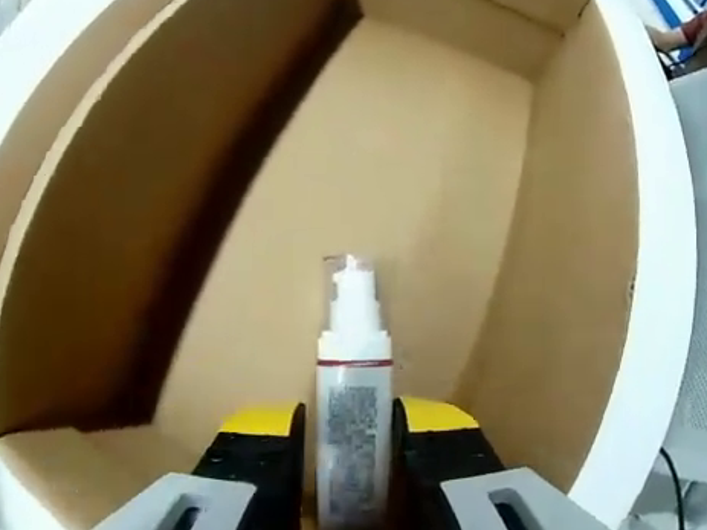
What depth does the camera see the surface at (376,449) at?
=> 9.8 centimetres.
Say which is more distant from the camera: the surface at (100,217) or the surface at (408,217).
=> The surface at (408,217).
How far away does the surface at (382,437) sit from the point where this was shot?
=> 10.0 centimetres.
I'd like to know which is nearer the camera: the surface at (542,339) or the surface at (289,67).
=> The surface at (542,339).
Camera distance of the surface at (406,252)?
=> 14.6 centimetres.
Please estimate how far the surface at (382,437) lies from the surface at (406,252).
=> 8.1 centimetres.
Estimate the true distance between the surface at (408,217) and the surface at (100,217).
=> 12.8 centimetres.
